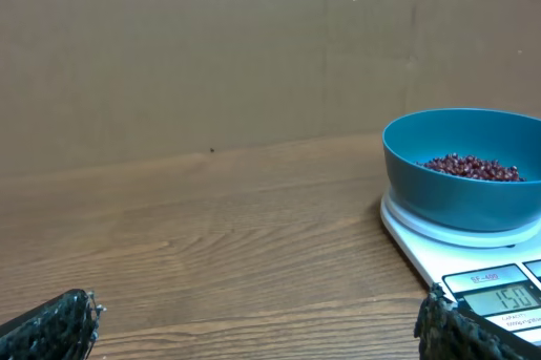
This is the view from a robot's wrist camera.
Q: distance from camera to the deep blue bowl seen at (491, 204)? Use millimeters.
A: 268 millimeters.
Q: To grab the deep blue bowl seen at (491, 204), do I steer left or right?
A: Right.
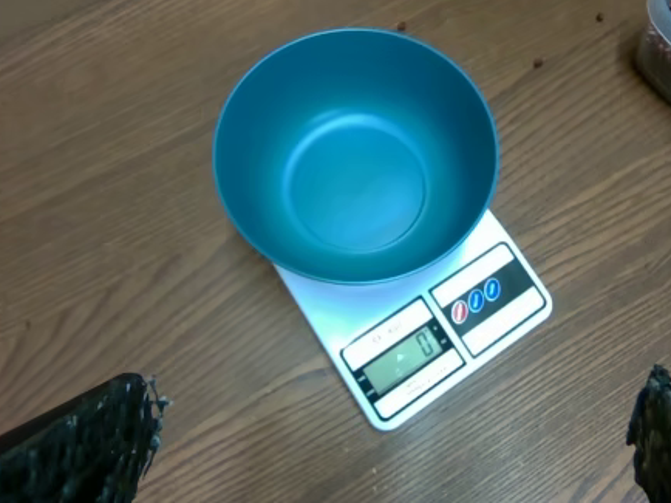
Q: distance from camera to the empty blue bowl seen at (359, 155)? Use millimeters.
A: 361 millimeters.
Q: To grab the empty blue bowl seen at (359, 155), do I steer left or right?
A: Left.
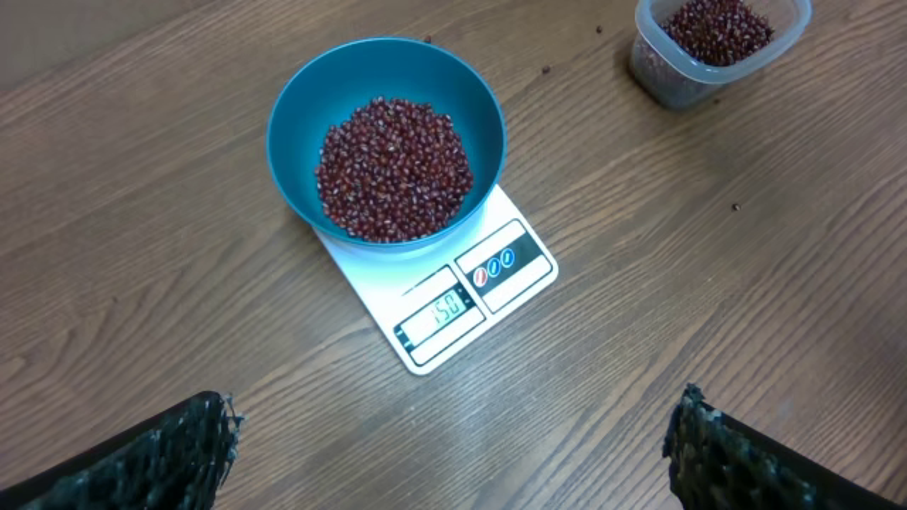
Q: distance from camera to the white scale seen at (457, 285)? Use millimeters.
A: 378 millimeters.
Q: To grab the blue bowl seen at (301, 116), do I steer left or right?
A: Left.
